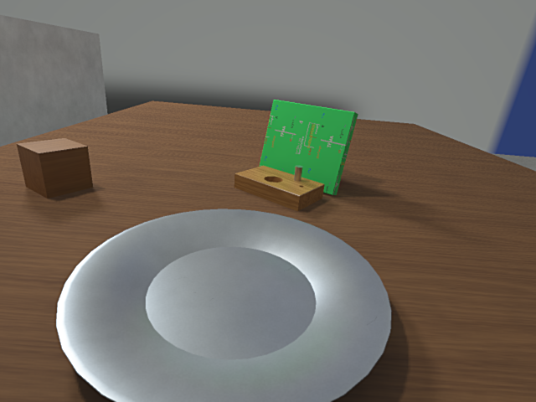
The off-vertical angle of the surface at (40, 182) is 1°.
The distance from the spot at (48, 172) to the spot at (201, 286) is 0.20 m.
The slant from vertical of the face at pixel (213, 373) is 67°.
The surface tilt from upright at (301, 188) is 89°.
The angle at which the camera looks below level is 23°.
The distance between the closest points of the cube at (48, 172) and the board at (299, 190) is 0.14 m.
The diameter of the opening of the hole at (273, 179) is 0.02 m.
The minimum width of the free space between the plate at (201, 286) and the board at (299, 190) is 0.05 m.
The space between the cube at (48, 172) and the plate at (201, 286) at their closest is 0.13 m.
